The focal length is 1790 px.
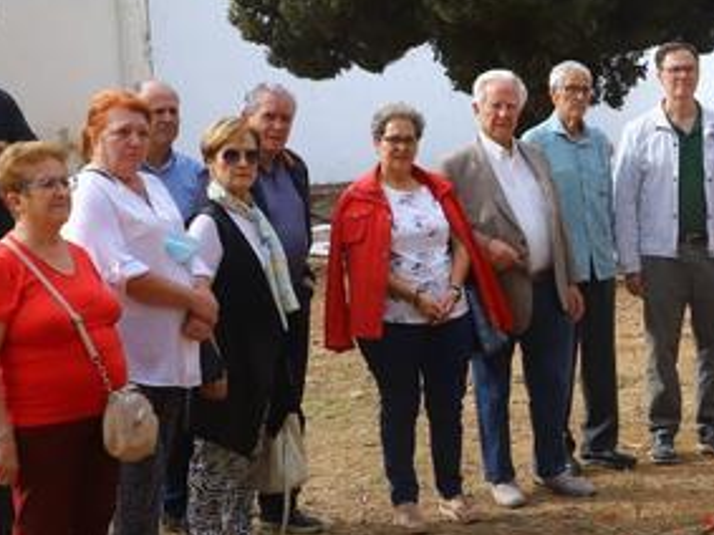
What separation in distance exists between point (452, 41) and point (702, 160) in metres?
6.58

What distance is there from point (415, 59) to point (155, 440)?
19.0m

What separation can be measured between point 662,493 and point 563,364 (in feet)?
2.00

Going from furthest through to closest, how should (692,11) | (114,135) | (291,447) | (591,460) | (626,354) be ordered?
(692,11) → (626,354) → (591,460) → (291,447) → (114,135)

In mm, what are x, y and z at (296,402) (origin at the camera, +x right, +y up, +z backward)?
(-191, -440, -5921)

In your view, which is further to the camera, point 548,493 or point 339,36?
point 339,36

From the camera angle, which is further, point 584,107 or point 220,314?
point 584,107

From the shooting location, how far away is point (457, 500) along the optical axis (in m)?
6.40

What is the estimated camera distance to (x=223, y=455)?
5.63m

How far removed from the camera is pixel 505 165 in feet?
21.6

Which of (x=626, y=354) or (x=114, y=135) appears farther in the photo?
(x=626, y=354)

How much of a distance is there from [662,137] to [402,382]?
1.61m

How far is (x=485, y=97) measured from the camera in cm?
652

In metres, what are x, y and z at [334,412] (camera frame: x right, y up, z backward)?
(-0.10, -0.70, -8.71)

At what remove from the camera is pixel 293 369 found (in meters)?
5.90

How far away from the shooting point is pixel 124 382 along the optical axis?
472 centimetres

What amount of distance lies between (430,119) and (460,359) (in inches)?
692

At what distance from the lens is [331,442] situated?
8.01m

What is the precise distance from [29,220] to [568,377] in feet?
8.92

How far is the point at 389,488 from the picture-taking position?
666 cm

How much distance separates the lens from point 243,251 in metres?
5.56

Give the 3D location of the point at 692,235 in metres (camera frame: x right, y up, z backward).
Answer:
(1.33, 0.13, -7.05)

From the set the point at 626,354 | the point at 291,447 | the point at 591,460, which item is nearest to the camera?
the point at 291,447
